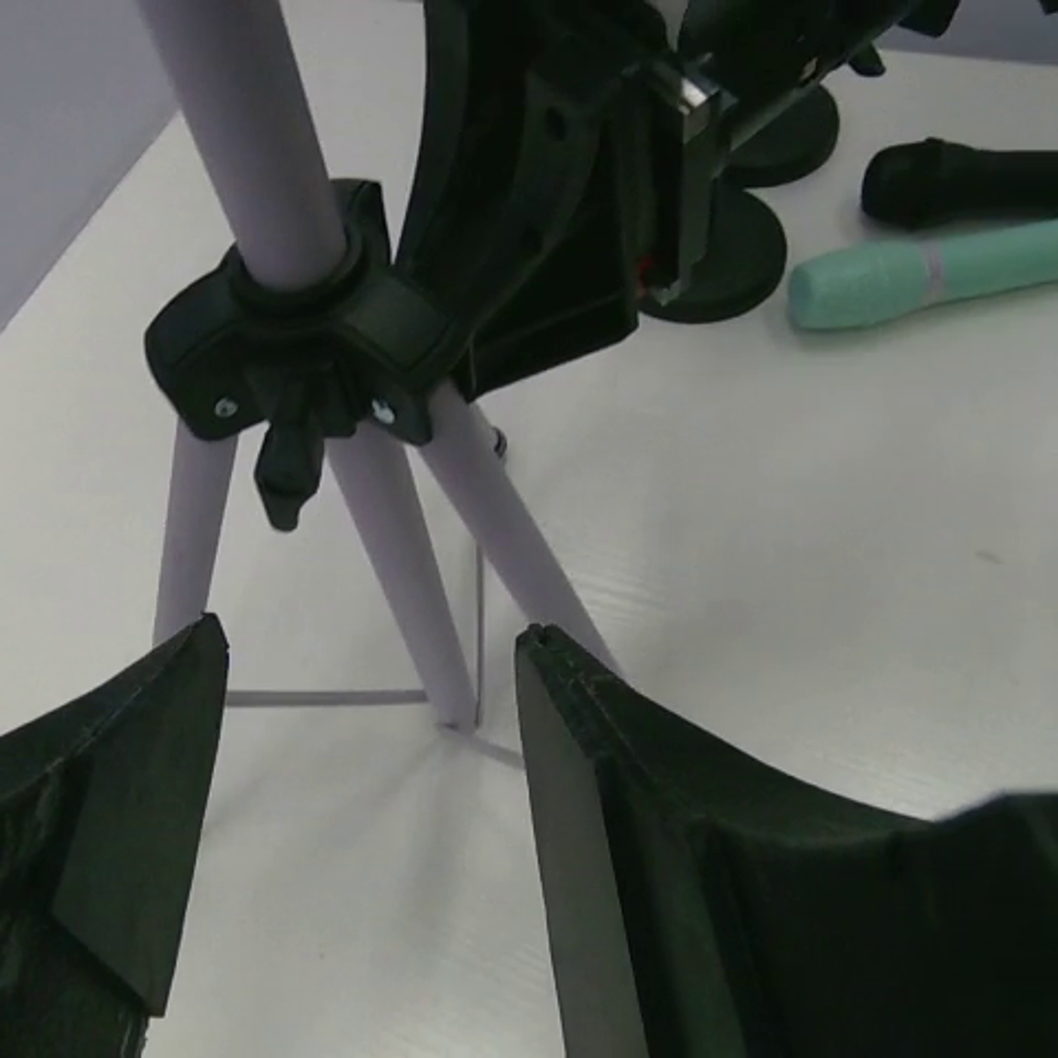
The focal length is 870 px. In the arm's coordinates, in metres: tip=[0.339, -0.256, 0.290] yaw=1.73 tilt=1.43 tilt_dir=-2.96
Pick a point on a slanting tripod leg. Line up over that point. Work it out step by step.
Slanting tripod leg: pixel (369, 463)
Going straight down, the gripper lands at: (501, 903)
Gap right in the image ~ -0.009 m
Gap up in the image ~ 0.060 m
Image right, in the arm's axes = (cos(yaw), sin(yaw)) = (cos(1.73), sin(1.73)) = (-0.159, 0.987)
Image up, in the arm's axes = (-sin(yaw), cos(yaw)) = (-0.987, -0.159)
Move = gap right * image right + gap up * image up = -0.009 * (-0.159, 0.987) + 0.060 * (-0.987, -0.159) = (-0.058, -0.018) m
Target = tip + move = (0.339, -0.256) + (-0.058, -0.018) = (0.281, -0.274) m
Length of the move = sqrt((-0.058)**2 + (-0.018)**2) = 0.061 m
Lined up to begin with (within 0.02 m)? 0.061 >= 0.02, so no
